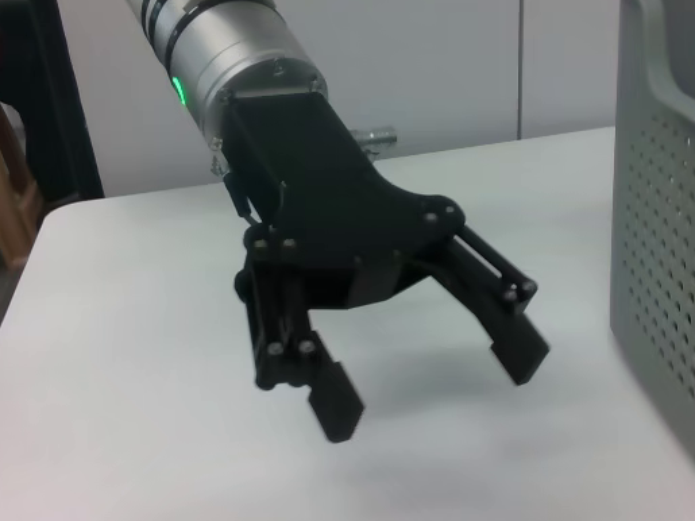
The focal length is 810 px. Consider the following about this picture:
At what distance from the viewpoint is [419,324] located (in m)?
0.482

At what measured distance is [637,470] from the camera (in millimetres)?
360

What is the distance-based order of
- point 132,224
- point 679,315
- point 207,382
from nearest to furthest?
point 679,315
point 207,382
point 132,224

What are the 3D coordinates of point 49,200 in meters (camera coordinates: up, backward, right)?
(0.172, -2.366, -0.854)

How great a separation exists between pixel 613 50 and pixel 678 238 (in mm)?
448

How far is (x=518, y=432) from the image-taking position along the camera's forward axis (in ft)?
1.278

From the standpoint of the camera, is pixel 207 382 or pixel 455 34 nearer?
pixel 207 382

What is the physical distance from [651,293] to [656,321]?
1.4 centimetres

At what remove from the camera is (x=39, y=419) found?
1.440 feet

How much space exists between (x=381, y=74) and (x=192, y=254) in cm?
25.5

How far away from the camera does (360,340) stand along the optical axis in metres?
0.474

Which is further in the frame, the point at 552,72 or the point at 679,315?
the point at 552,72

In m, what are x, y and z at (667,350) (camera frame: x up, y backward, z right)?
(-0.040, -0.370, 0.144)

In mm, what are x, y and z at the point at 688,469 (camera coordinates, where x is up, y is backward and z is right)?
(-91, -357, 148)

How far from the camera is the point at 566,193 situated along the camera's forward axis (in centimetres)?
63.0

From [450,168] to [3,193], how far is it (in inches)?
68.10

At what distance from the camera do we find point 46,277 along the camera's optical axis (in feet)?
1.926

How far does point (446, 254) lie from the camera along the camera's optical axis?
0.311m

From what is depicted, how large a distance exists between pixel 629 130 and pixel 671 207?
0.158 ft

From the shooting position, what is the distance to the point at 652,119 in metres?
0.346

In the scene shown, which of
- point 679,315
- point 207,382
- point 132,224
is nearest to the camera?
point 679,315

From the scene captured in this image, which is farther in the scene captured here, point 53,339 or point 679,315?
point 53,339

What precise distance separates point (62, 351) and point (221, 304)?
0.324ft
